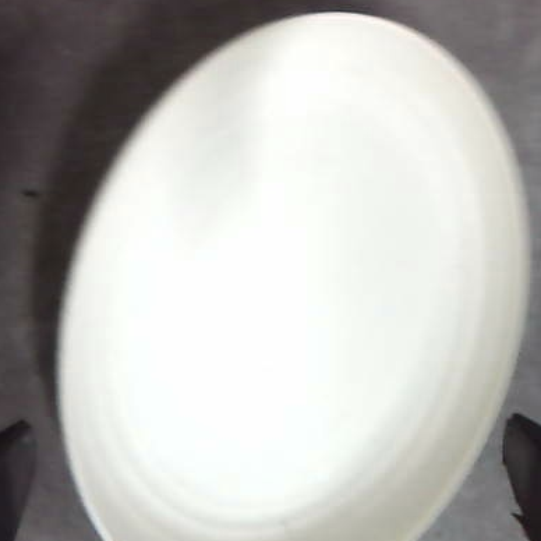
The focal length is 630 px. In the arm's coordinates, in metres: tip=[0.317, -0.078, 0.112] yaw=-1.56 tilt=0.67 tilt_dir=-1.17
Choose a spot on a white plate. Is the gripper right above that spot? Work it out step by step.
White plate: pixel (294, 304)
Spot straight below the gripper: (112, 357)
Offset right in the picture ≈ 0.075 m
Offset up in the picture ≈ 0.008 m
Picture right, in the arm's axes = (cos(yaw), sin(yaw)) = (cos(-1.56), sin(-1.56)) = (0.011, -1.000)
Picture up, in the arm's axes = (-sin(yaw), cos(yaw)) = (1.000, 0.011)
Move = offset right × picture right + offset up × picture up = 0.075 × (0.011, -1.000) + 0.008 × (1.000, 0.011) = (0.009, -0.075) m
New position = tip + move = (0.317, -0.078) + (0.009, -0.075) = (0.326, -0.153) m
Length of the move = √(0.009² + (-0.075)²) = 0.076 m
Lined up (within 0.02 m)? 0.076 ≥ 0.02, so no
